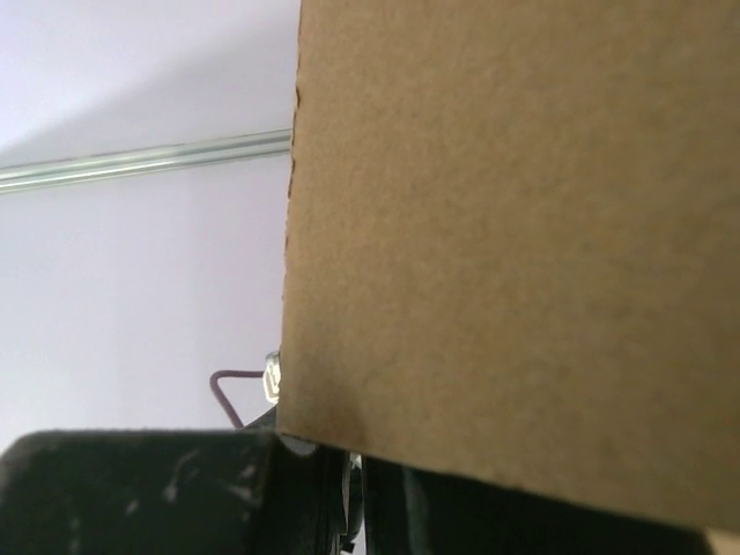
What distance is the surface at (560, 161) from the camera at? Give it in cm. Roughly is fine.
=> ~5 centimetres
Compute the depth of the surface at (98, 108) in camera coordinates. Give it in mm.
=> ~627 millimetres
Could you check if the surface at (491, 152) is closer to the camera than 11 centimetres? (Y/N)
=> Y
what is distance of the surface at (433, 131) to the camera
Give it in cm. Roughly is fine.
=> ~6 centimetres
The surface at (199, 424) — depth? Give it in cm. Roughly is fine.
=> ~70 centimetres
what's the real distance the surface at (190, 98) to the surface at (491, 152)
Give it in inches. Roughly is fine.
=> ~27 inches
